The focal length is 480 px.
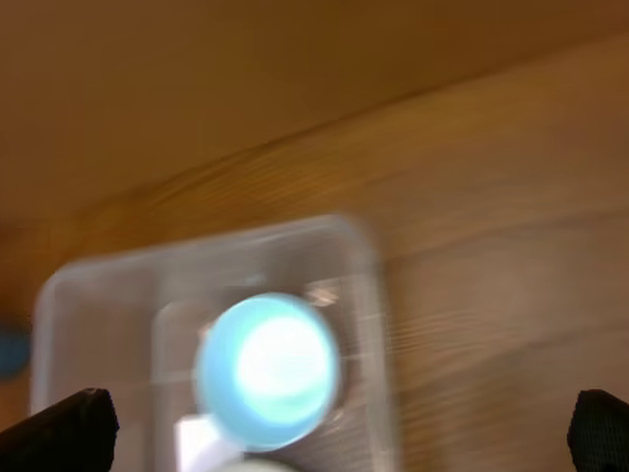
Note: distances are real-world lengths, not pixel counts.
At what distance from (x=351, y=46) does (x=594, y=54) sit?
228mm

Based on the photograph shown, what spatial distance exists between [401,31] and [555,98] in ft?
0.522

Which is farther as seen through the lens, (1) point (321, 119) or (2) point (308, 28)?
(1) point (321, 119)

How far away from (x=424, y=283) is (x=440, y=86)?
0.199 metres

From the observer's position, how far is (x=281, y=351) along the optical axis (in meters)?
0.431

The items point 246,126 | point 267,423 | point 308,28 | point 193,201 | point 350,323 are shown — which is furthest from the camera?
point 193,201

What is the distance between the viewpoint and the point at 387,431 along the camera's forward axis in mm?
410

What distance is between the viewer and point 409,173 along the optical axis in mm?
463

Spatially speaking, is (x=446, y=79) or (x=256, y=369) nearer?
(x=256, y=369)

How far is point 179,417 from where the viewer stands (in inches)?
18.80

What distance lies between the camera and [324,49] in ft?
1.333

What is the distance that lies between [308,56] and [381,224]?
0.540 feet

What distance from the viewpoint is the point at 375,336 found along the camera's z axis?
435 mm

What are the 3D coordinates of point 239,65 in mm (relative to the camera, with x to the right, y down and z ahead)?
(-63, -144, 410)

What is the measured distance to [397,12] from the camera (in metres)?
0.379

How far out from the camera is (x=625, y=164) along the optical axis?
39.8 centimetres

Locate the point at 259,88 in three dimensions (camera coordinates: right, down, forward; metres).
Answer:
(-0.050, -0.135, 0.442)

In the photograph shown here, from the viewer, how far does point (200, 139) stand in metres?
0.506

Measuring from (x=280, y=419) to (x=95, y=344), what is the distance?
0.599 ft

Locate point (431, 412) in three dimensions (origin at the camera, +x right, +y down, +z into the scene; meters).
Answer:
(0.100, 0.150, 0.402)

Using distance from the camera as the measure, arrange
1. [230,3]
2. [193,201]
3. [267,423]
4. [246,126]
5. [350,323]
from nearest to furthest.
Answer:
[230,3] < [267,423] < [350,323] < [246,126] < [193,201]

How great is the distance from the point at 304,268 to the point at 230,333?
0.290ft

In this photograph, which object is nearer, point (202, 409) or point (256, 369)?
point (256, 369)
